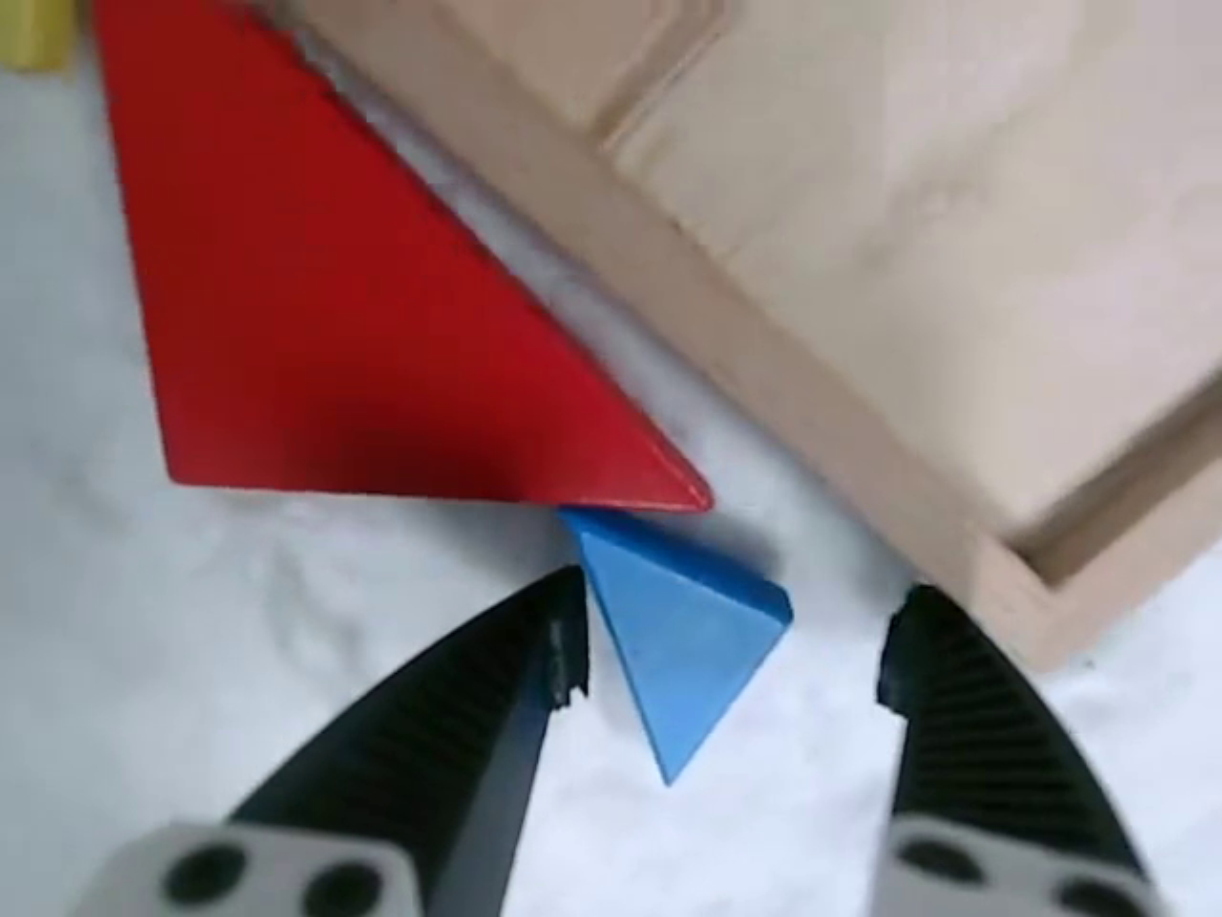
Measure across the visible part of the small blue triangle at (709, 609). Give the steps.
Real size ≈ 2.4 cm
Endpoints: (615, 647), (776, 583)
Size in the image = √((776 - 615)² + (647 - 583)²) = 173 px
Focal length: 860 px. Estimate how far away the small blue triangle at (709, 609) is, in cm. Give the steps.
Distance = focal length × real size / size in the image = 860 × 2.4 / 173 = 11.9 cm
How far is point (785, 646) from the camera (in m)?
0.13
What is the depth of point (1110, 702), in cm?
13.1
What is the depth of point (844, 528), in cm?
11.8
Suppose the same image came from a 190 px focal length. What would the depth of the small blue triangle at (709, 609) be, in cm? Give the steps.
Distance = focal length × real size / size in the image = 190 × 2.4 / 173 = 2.6 cm
